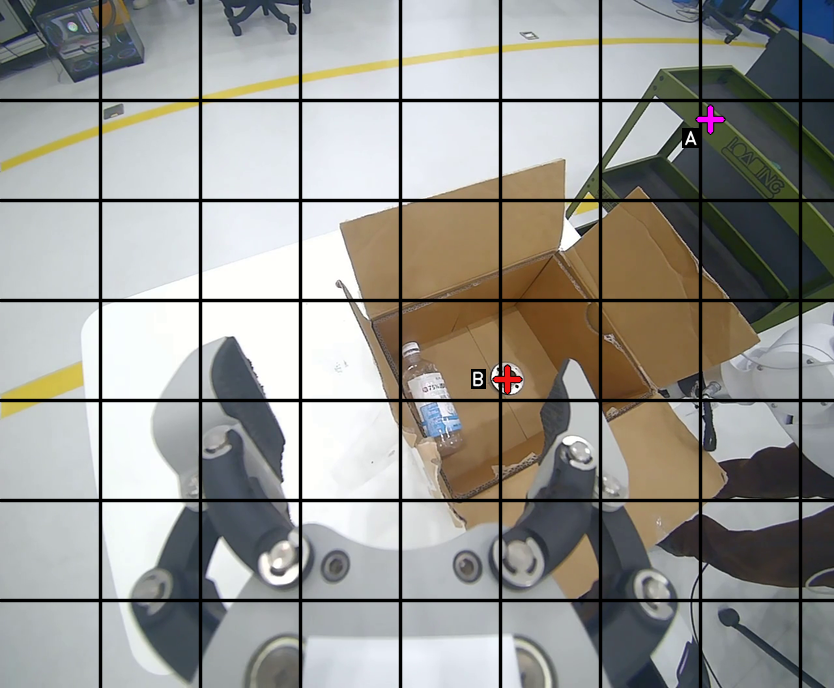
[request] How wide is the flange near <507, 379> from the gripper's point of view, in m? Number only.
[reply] 0.059
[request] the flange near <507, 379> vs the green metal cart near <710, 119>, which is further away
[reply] green metal cart
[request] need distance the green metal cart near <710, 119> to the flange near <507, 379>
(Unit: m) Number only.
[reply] 0.806
